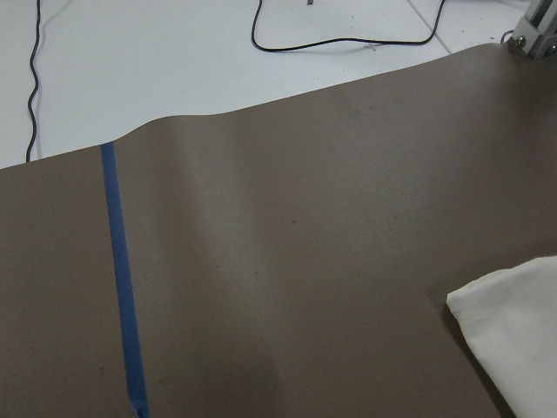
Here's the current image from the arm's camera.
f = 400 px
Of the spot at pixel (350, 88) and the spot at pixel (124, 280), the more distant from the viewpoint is the spot at pixel (350, 88).
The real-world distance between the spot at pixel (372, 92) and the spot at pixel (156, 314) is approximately 246 mm.
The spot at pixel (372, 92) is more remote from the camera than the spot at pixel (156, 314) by 91 mm.
